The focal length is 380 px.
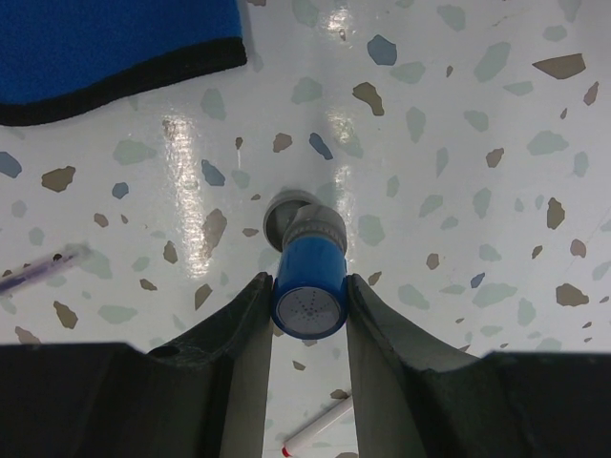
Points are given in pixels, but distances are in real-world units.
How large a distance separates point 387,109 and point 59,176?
0.17 metres

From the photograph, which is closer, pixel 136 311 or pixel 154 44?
pixel 154 44

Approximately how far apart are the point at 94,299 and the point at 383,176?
0.18 meters

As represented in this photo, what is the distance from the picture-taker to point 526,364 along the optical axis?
0.110 feet

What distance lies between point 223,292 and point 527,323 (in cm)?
19.2

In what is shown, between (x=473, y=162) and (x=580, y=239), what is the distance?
85 mm

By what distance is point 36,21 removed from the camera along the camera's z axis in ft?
0.53

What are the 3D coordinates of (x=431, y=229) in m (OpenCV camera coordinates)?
(0.067, -0.003, 0.213)

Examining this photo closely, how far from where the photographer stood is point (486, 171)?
20.3 cm

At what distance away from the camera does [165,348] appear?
76 millimetres

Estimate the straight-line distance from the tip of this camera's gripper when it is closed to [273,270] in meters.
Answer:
0.07

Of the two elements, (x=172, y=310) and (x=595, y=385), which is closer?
(x=595, y=385)

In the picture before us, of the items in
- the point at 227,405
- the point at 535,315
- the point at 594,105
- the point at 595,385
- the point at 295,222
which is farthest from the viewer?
the point at 535,315

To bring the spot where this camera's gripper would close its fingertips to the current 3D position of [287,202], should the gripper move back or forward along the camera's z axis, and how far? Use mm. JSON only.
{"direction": "forward", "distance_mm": 46}

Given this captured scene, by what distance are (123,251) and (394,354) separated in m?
0.18

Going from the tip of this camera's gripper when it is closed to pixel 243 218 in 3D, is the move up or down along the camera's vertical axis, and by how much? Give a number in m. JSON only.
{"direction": "up", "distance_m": 0.027}

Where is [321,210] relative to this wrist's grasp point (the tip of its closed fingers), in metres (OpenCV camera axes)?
(0.005, -0.029, 0.023)

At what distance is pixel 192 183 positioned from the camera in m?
0.20

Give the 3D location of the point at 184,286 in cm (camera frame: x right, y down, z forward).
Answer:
(-7.4, 3.0, 21.7)

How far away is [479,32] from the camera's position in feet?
0.59

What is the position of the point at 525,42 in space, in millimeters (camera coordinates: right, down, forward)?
(104, -94, 181)

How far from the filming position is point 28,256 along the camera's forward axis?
0.21 meters

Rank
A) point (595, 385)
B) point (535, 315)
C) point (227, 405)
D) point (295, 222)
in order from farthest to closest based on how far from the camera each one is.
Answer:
point (535, 315) > point (295, 222) > point (227, 405) > point (595, 385)

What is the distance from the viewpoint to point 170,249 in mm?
209

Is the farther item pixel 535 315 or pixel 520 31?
pixel 535 315

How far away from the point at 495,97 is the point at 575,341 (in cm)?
17.1

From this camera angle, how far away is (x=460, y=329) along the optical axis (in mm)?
238
